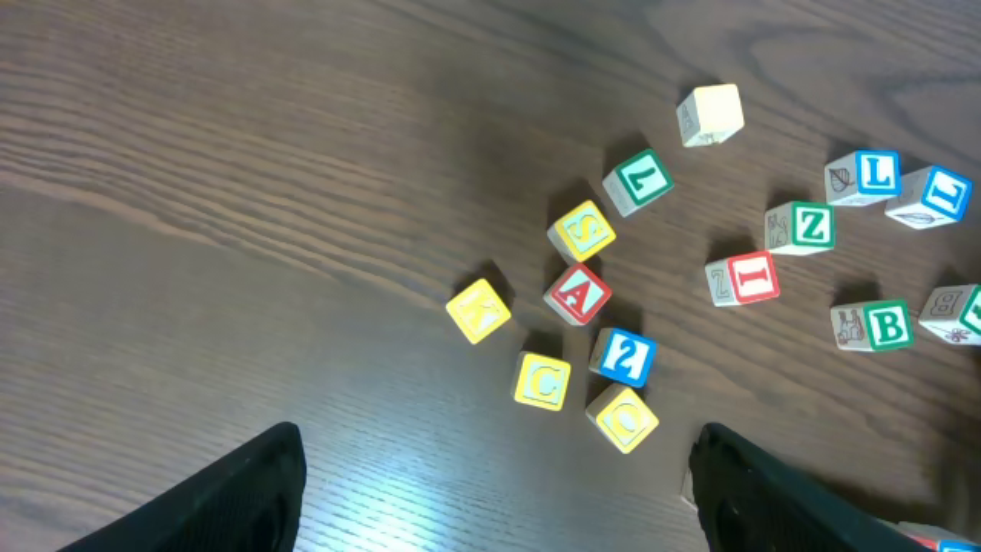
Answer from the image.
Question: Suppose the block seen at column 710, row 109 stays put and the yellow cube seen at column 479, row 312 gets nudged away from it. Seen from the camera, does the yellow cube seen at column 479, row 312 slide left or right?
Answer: left

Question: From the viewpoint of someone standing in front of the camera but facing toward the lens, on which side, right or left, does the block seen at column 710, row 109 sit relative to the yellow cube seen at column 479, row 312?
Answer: left

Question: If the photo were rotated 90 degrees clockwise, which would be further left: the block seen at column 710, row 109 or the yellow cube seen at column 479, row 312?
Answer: the yellow cube

